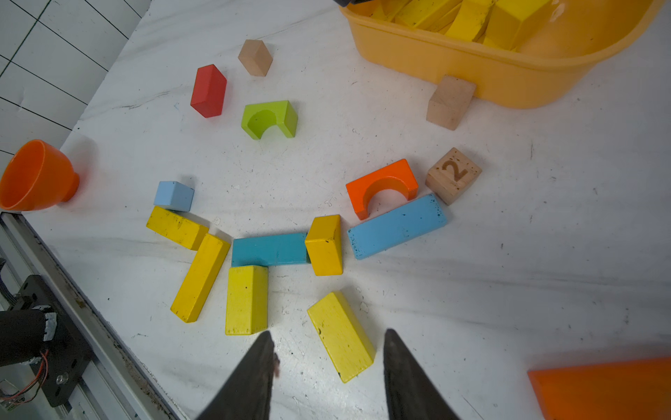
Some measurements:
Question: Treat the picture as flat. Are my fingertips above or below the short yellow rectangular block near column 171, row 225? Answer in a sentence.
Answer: The fingertips appear below the short yellow rectangular block near column 171, row 225 in the picture.

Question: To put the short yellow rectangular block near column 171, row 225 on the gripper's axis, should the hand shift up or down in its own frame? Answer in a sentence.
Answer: To aim directly at the short yellow rectangular block near column 171, row 225, the end effector must shift, in its own frame, down.

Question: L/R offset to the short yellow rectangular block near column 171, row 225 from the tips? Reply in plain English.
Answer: For the short yellow rectangular block near column 171, row 225: 20.1cm left.

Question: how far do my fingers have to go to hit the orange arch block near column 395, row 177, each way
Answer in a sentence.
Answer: Head 6.1cm right, 1.7cm up and 14.1cm forward.

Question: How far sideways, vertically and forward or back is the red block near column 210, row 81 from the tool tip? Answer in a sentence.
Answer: Shift 16.4cm left, 9.1cm up and 30.6cm forward.

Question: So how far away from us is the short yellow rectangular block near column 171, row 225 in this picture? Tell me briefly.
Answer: 30.1cm, roughly.

